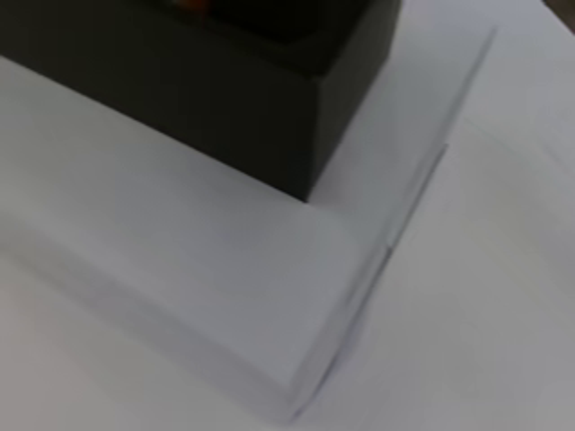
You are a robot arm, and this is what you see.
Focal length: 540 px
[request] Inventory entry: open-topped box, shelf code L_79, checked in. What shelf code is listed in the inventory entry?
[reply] The shelf code listed is L_79.
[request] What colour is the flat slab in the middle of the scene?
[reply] The slab is white, with a slightly grey tint.
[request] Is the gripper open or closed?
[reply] Can't tell, no gripper is visible.
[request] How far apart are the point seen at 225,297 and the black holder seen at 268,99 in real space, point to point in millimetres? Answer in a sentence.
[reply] Going straight from the point seen at 225,297 to the black holder seen at 268,99 covers 76mm.
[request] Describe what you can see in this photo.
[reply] A dark, open-topped box-like object sits on a flat white slab or stack, which rests on a white surface. A small bit of orange shows inside the dark object near the top edge. The picture is blurry.
